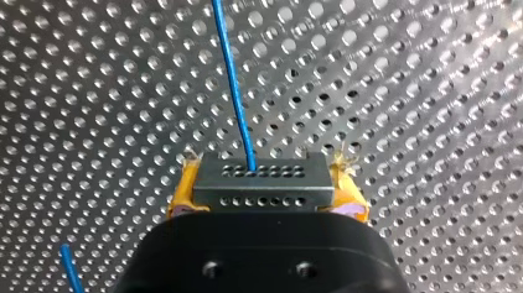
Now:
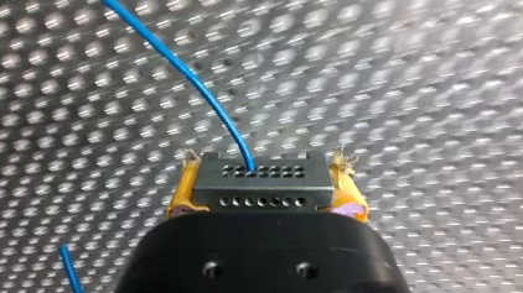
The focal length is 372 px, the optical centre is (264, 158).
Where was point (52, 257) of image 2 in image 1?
hidden
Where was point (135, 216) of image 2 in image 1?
hidden
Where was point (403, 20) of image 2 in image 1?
out of view
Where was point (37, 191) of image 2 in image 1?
hidden
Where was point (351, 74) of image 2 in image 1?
out of view
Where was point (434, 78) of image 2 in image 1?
out of view
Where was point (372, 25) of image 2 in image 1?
out of view
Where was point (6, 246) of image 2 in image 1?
hidden
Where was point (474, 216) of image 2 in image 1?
out of view
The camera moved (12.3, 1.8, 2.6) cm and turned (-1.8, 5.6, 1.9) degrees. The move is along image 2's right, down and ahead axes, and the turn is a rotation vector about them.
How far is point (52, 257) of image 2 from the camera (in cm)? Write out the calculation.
Match in image 1: hidden, so can't triangulate
Estimated depth ≈ 33.4 cm
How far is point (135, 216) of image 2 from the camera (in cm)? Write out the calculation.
Match in image 1: hidden, so can't triangulate
Estimated depth ≈ 30.5 cm
